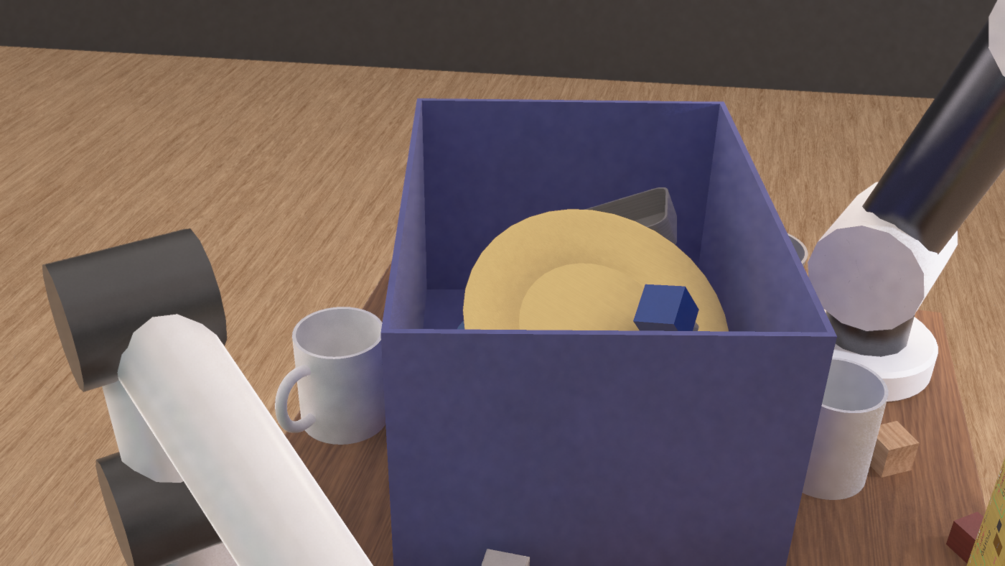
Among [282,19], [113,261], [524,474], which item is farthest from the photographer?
[282,19]

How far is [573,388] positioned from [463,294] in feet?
1.414

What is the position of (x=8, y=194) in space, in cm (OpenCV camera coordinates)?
(-121.9, -21.9, 261.3)

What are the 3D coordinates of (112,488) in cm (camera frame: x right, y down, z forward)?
(-21.6, 11.4, 58.8)

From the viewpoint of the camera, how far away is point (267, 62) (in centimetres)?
340.7

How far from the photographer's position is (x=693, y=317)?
859mm

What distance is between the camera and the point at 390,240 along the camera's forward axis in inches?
96.45

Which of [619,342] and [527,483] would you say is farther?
[527,483]

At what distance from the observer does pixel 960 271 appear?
2.372 metres

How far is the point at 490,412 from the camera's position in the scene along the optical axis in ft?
2.393

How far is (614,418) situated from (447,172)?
416 millimetres

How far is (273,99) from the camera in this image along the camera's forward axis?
3150 mm

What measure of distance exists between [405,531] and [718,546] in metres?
0.236

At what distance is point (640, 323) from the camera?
0.846 m

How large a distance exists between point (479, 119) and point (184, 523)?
0.553 meters

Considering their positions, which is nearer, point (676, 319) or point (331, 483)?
point (676, 319)

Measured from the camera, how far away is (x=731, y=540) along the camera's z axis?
0.796m
